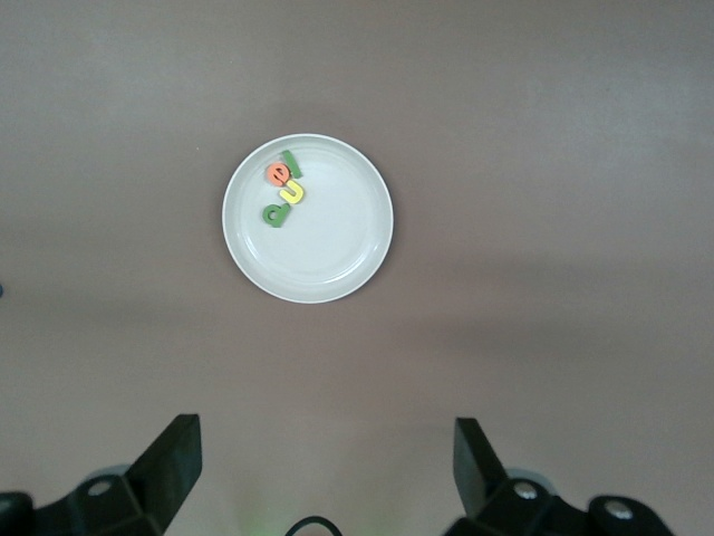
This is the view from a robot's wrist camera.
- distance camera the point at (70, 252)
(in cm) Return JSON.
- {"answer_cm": 53.5}
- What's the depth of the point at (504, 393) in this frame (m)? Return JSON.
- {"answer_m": 0.587}
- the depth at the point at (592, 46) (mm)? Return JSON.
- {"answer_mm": 482}
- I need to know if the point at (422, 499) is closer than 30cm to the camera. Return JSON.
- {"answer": false}
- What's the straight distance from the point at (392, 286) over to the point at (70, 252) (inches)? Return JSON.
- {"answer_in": 15.9}
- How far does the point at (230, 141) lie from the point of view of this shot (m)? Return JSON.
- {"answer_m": 0.504}
